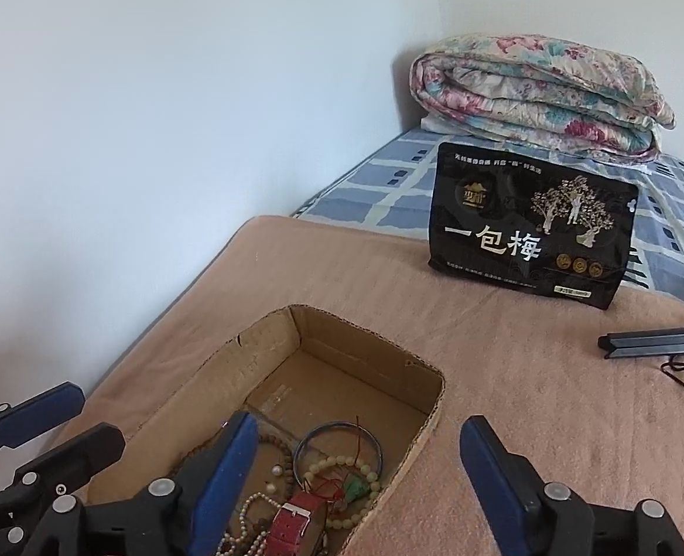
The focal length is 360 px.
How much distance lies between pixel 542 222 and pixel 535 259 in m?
0.043

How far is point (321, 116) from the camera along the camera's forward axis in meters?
0.676

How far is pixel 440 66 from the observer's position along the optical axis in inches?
32.60

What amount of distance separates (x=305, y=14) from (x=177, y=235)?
0.479m

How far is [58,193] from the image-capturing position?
11.62 inches

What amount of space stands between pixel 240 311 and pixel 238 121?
29.7 centimetres

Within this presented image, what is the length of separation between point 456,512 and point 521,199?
1.039 feet

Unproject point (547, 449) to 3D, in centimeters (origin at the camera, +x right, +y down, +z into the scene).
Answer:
(17.0, 13.7, 23.7)

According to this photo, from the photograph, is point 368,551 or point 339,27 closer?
point 368,551

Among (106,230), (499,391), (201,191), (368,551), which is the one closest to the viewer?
(368,551)

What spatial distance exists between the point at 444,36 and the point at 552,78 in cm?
64.1

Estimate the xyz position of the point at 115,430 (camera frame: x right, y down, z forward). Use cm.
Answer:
(-9.7, 6.1, 12.0)

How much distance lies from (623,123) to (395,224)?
74.0 cm

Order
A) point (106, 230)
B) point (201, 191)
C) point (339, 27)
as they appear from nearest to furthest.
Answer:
point (106, 230) < point (201, 191) < point (339, 27)

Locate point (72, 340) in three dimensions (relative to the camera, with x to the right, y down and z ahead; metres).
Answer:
(-0.323, 0.062, 0.338)

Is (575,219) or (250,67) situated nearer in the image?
(575,219)

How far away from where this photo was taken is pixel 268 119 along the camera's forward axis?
0.558 metres

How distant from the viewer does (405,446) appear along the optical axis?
261 millimetres

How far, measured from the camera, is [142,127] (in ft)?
1.213

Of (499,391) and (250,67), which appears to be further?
(250,67)

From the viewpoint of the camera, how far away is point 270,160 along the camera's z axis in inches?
23.16

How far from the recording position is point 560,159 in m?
0.769

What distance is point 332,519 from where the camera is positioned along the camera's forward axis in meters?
0.219
